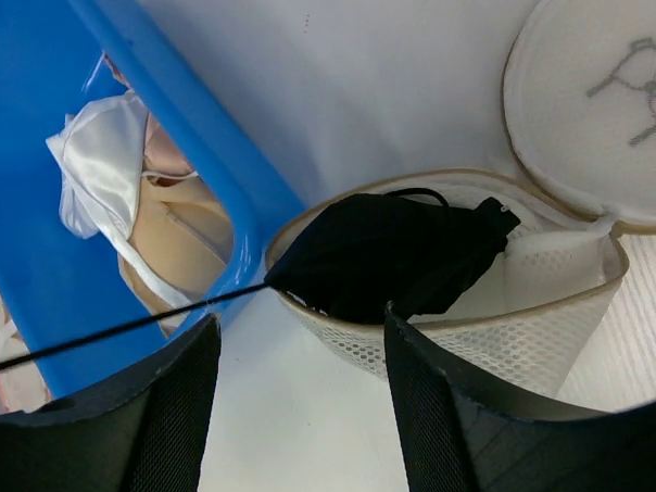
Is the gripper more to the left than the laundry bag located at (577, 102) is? yes
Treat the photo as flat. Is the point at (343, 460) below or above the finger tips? below
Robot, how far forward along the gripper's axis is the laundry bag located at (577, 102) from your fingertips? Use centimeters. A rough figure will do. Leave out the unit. 16
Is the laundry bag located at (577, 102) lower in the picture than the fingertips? no
